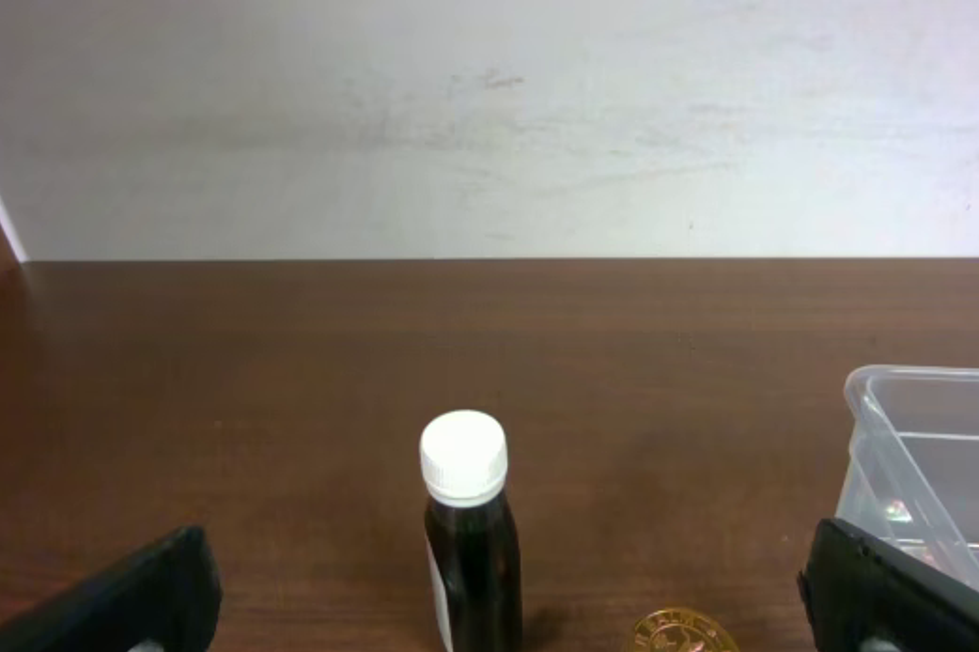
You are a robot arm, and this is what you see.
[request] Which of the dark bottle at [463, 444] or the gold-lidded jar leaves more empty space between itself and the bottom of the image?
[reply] the dark bottle
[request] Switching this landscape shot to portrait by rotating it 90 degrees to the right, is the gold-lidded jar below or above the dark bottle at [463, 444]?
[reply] below
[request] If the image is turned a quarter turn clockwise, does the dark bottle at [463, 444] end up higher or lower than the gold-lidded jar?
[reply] higher
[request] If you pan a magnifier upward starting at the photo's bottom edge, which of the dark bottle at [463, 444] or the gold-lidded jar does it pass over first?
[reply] the gold-lidded jar
